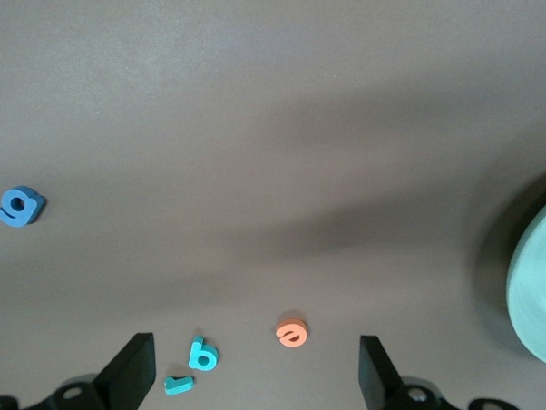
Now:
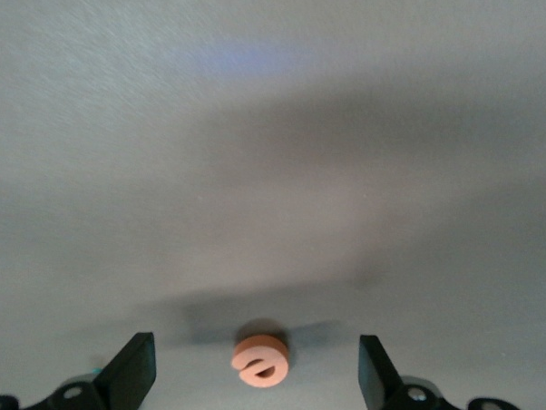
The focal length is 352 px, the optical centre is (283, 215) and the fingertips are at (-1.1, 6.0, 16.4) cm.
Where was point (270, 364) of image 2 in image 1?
[297, 334]
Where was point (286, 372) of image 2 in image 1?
[305, 338]
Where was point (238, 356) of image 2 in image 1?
[279, 330]
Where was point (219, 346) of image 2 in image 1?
[266, 320]
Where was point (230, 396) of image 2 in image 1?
[272, 352]
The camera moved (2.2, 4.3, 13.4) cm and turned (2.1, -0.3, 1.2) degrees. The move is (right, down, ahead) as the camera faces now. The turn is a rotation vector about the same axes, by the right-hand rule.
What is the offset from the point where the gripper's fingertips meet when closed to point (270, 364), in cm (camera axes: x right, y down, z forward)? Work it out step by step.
In image 1: (297, 334)
Lens distortion: small
Corrected for the turn = (297, 334) rotated by (-2.1, 0.3, -1.2) degrees = (302, 348)
Disparity in x = 302 - 270 = 32 px
Pixels from centre = 302 - 283 = 19 px
Depth = (focal length × move right - pixels from centre × move ahead) / disparity = (352 × 2.2 - 19 × 13.4) / 32 = (774.4 - 254.6) / 32 = 519.8 / 32 = 16.2 cm
Right of the camera = (x - centre x) × depth / focal length = (270 - 283) × 16.2 / 352 = -0.6 cm
Down from the camera = (y - centre y) × depth / focal length = (364 - 215) × 16.2 / 352 = 6.9 cm
From the fingertips = (right, down, depth) - fingertips = (-0.6, 6.9, 16.2) - (-1.1, 6.0, 16.4) = (0.5, 0.9, -0.2) cm
If I closed now, would that point be between the fingertips? yes
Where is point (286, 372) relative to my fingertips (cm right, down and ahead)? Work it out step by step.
In image 1: (305, 338)
Lens distortion: small
Corrected for the turn = (305, 338) rotated by (-2.1, 0.3, -1.2) degrees = (310, 352)
Disparity in x = 310 - 286 = 24 px
Pixels from centre = 310 - 283 = 27 px
Depth = (focal length × move right - pixels from centre × move ahead) / disparity = (352 × 2.2 - 27 × 13.4) / 24 = (774.4 - 361.8) / 24 = 412.6 / 24 = 17.2 cm
Right of the camera = (x - centre x) × depth / focal length = (286 - 283) × 17.2 / 352 = 0.1 cm
Down from the camera = (y - centre y) × depth / focal length = (372 - 215) × 17.2 / 352 = 7.7 cm
From the fingertips = (right, down, depth) - fingertips = (0.1, 7.7, 17.2) - (-1.1, 6.0, 16.4) = (1.2, 1.7, 0.8) cm
If I closed now, would that point be between the fingertips? no
